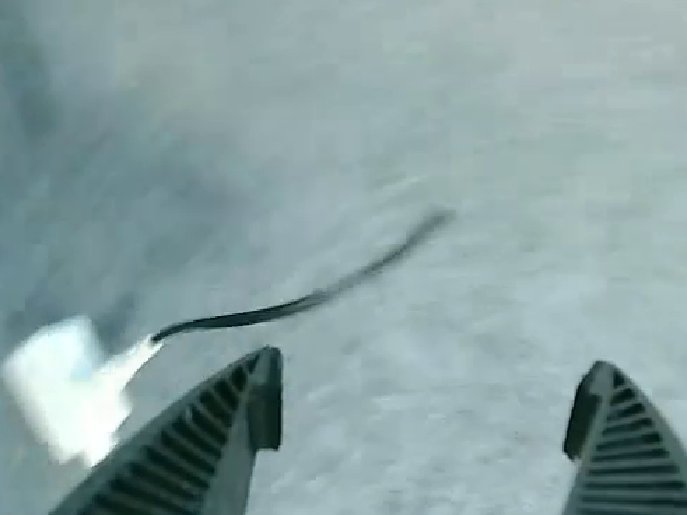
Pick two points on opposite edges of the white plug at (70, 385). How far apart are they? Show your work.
Real span ≈ 5.7 cm
Edges: (9, 358), (129, 412)
Apparent span = √((129 − 9)² + (412 − 358)²) = 132 px
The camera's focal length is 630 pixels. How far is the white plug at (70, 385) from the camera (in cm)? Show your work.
Distance from the camera = focal length × real span / apparent span = 630 × 5.7 / 132 = 27.2 cm
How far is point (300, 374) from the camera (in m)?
0.298
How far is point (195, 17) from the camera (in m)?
0.330
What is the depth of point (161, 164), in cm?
31.0
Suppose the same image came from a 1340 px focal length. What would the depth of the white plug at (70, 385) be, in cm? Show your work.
Distance from the camera = focal length × real span / apparent span = 1340 × 5.7 / 132 = 57.9 cm
